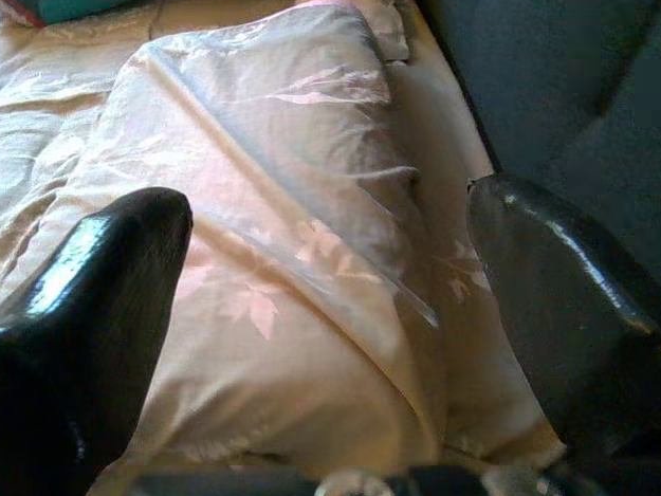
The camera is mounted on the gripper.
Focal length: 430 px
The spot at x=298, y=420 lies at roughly ten inches from the camera.
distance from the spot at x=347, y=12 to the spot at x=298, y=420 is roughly twenty inches
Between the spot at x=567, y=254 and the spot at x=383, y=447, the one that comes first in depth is the spot at x=567, y=254.
